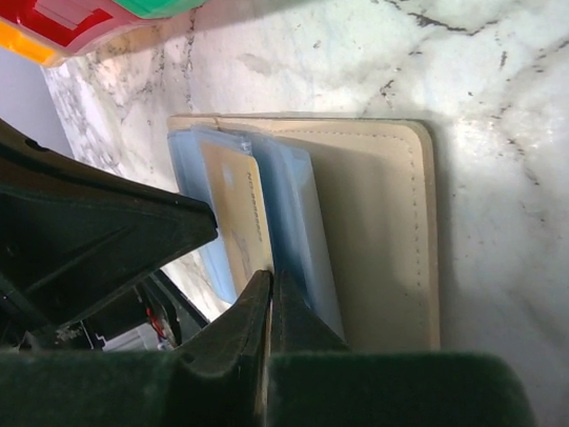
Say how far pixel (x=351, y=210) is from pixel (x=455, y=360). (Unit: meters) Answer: Just about 0.081 m.
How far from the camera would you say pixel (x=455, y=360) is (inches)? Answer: Depth: 1.3 in.
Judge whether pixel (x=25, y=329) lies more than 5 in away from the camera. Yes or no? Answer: Yes.
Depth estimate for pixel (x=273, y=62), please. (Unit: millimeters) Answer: I'd estimate 124 mm.
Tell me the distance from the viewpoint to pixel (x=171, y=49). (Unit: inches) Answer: Roughly 7.2 in.
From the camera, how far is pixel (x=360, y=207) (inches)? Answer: The depth is 4.3 in.
